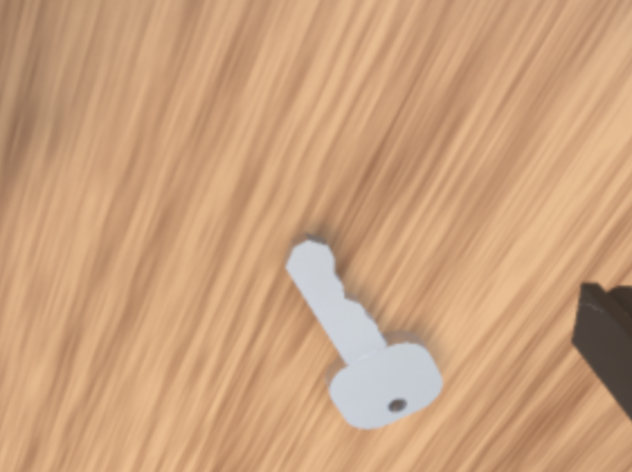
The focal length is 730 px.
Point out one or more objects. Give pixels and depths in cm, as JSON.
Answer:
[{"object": "key", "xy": [367, 356], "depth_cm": 14.0}]

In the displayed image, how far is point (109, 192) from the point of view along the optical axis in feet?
0.36

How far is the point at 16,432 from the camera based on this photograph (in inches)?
5.30

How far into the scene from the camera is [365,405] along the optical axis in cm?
14.8

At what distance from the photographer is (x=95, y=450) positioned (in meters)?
0.14

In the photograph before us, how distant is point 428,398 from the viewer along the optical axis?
0.15 metres

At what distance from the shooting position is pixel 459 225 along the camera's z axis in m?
0.13
